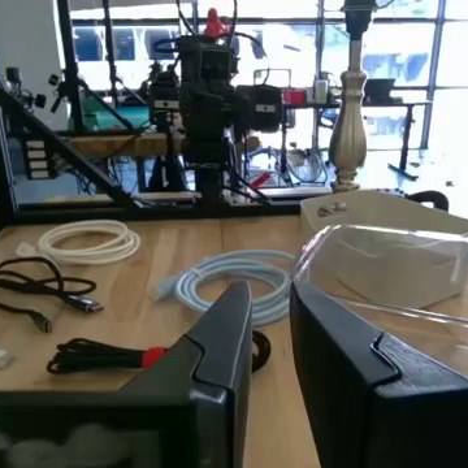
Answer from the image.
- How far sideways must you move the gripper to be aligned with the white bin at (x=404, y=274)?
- Right: 161 mm.
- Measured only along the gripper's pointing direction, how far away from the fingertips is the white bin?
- 301 mm.
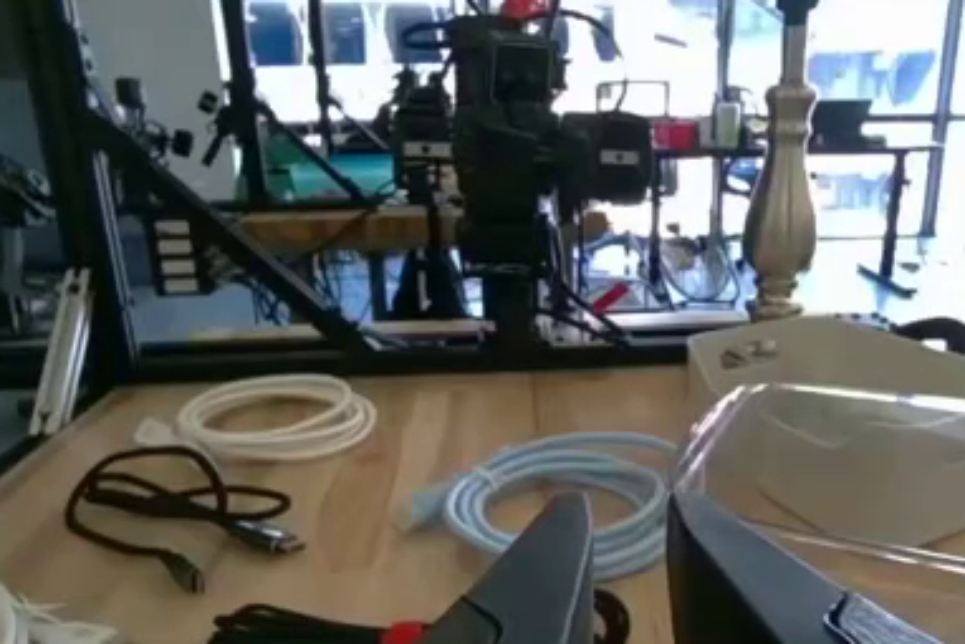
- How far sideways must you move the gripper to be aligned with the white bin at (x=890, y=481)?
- Right: 161 mm.
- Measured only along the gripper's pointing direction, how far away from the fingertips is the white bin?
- 301 mm.
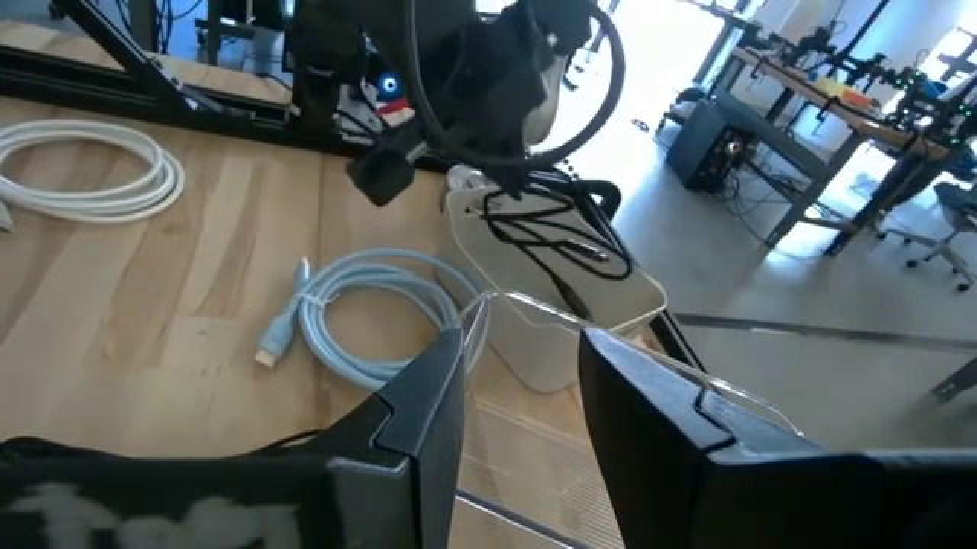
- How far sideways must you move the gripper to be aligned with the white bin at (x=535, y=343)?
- Right: 27 mm.
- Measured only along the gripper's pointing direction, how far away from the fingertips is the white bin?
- 249 mm.
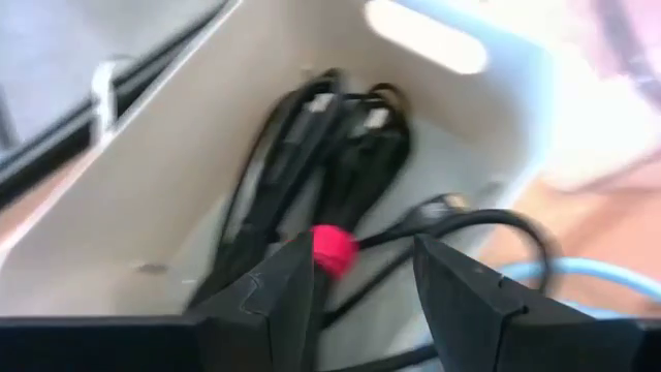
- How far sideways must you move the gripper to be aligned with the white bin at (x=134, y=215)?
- Left: 103 mm.
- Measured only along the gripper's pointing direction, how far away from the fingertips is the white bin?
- 45 mm.
